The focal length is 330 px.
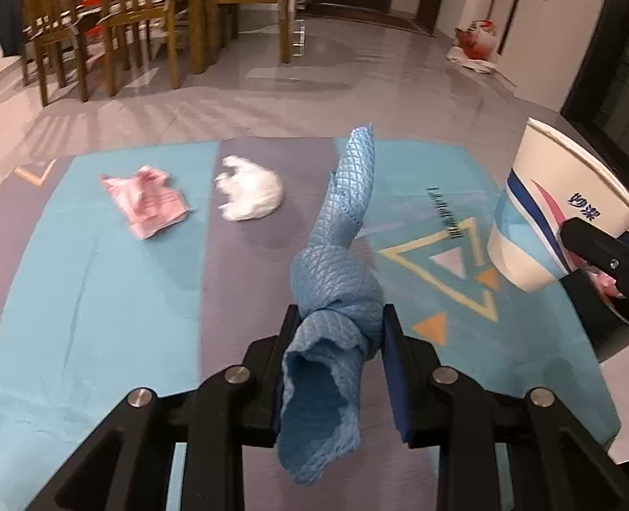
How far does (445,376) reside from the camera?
72 mm

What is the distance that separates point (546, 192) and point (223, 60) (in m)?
1.876

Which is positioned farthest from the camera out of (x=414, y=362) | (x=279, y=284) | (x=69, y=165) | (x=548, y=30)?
(x=548, y=30)

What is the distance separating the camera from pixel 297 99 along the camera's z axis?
1.238 m

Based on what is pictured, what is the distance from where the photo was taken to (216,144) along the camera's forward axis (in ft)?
1.397

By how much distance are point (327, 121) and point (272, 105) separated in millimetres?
241

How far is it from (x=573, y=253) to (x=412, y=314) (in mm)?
168

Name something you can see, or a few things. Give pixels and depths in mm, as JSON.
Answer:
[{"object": "white crumpled tissue wad", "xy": [250, 195], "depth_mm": 322}, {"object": "pink crumpled wrapper", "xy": [149, 200], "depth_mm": 275}, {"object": "twisted blue quilted cloth", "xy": [340, 275], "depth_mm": 107}]

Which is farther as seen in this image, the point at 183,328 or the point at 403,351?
the point at 183,328

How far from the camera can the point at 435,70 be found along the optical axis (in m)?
1.773

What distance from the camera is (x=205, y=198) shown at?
0.358 m

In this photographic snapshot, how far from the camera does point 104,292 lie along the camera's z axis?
0.874 ft

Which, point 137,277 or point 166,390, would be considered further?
point 137,277

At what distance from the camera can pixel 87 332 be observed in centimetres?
23.8

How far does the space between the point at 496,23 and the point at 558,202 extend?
2740mm

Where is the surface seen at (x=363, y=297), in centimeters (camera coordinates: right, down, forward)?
(1.6, 1.4, 10.5)

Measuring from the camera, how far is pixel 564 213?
0.437 ft

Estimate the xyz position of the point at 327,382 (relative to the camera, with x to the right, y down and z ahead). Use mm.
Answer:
(3, 35, 85)
